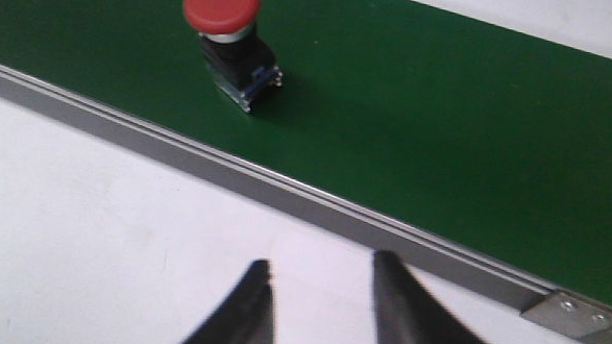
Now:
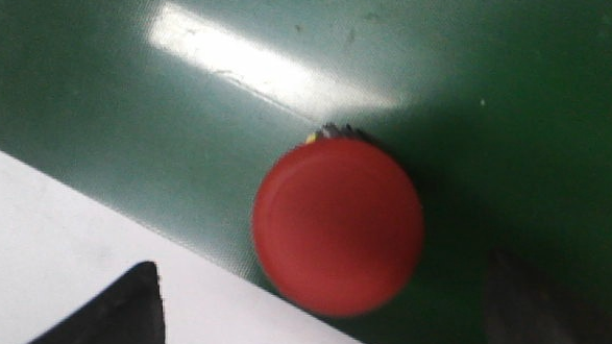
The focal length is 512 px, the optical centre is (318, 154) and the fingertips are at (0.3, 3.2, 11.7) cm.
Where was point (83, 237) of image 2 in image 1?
[133, 222]
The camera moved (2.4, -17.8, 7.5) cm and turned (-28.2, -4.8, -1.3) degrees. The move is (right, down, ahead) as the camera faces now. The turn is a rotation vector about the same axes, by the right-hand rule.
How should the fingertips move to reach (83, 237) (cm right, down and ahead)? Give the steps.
Same point in image 1: (133, 222)
Lens distortion: small
With the camera's turn undone = (133, 222) rotated by (28.2, 4.8, 1.3) degrees = (173, -41)
Shift in y = -41 - 237 = -278 px
Pixels from centre = -41 - 154 = -195 px
Depth = (focal length * move down - pixels from centre * move ahead) / shift = (512 * (-17.8) - (-195) * 7.5) / (-278) = (-9113.6 - (-1462.5)) / (-278) = -7651.1 / (-278) = 27.5 cm
Right of the camera = (x - centre x) * depth / focal length = (83 - 318) * 27.5 / 512 = -12.6 cm
Down from the camera = (y - centre y) * depth / focal length = (237 - 154) * 27.5 / 512 = 4.5 cm
From the fingertips = (right, down, depth) - fingertips = (-12.6, 4.5, 27.5) - (0.3, 3.2, 11.7) = (-12.9, 1.3, 15.8) cm
Would closing now pinch that exact spot? no
